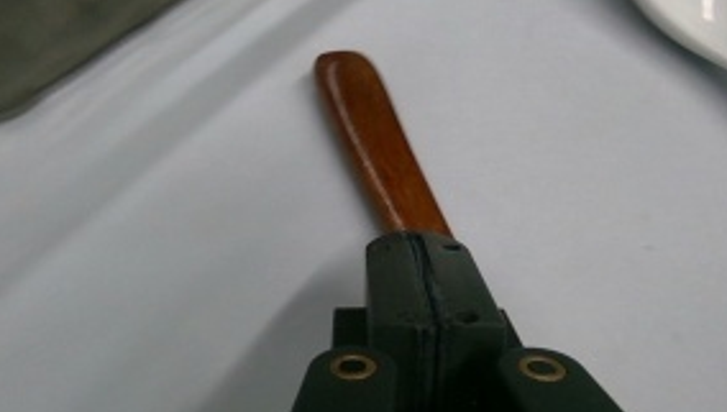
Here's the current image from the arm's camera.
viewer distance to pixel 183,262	4.5 inches
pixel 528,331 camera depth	4.7 inches
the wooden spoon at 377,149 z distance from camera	4.9 inches
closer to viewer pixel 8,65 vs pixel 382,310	pixel 382,310
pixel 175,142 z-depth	5.1 inches
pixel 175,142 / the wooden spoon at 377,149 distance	1.8 inches
